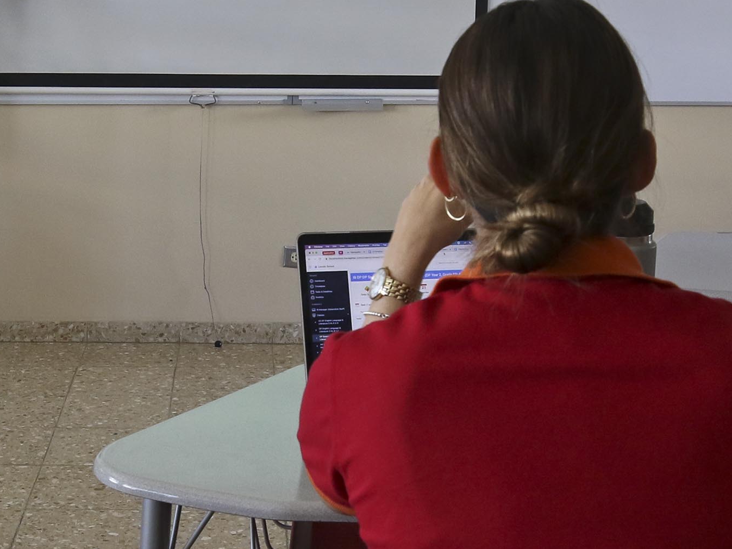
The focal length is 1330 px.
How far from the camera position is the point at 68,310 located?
428cm

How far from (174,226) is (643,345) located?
10.8ft

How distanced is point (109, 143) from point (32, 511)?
148 centimetres

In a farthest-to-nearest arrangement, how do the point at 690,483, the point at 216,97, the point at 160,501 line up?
the point at 216,97 → the point at 160,501 → the point at 690,483

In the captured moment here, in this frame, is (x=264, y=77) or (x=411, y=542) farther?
(x=264, y=77)

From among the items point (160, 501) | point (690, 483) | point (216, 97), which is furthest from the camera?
point (216, 97)

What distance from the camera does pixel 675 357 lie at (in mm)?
1041

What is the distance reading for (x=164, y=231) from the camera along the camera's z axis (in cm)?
424

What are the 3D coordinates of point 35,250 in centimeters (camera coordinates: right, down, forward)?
(-106, -8, 420)

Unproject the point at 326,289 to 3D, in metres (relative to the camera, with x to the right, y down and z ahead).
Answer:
(-0.05, 0.02, 1.67)

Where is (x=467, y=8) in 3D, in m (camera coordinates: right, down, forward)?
(0.31, -0.82, 4.17)

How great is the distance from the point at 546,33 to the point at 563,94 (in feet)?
0.18

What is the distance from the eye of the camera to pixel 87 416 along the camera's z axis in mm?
3634

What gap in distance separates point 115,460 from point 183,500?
0.11 m

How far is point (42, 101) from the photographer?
4.07 m

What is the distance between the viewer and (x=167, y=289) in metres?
4.29

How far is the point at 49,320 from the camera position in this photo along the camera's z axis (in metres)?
4.27

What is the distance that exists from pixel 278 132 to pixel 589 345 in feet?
10.6

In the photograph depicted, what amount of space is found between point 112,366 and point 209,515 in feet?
8.25

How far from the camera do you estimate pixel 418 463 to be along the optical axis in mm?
1042

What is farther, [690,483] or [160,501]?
[160,501]

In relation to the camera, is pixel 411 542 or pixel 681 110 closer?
pixel 411 542

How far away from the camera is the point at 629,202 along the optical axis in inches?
45.6
